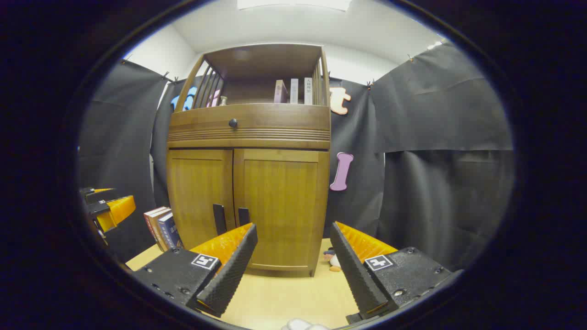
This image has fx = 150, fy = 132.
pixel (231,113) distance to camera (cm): 38.7
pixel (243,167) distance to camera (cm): 39.9
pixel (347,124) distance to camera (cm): 99.5
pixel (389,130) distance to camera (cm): 84.3
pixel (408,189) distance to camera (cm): 65.8
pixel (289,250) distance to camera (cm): 43.8
